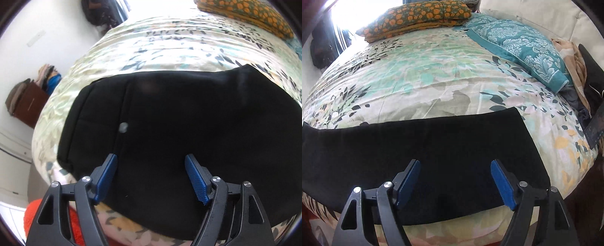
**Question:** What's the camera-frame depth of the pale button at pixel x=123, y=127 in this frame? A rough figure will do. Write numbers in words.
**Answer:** Twelve centimetres

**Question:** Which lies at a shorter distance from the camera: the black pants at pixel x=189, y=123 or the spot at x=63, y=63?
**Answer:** The black pants at pixel x=189, y=123

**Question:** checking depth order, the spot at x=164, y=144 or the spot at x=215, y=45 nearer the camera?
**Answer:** The spot at x=164, y=144

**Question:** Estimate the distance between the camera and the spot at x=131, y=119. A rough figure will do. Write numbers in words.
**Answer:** Thirteen centimetres

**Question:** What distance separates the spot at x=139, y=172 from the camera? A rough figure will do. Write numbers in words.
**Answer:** Eleven centimetres

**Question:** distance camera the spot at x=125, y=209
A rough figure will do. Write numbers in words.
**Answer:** Ten centimetres

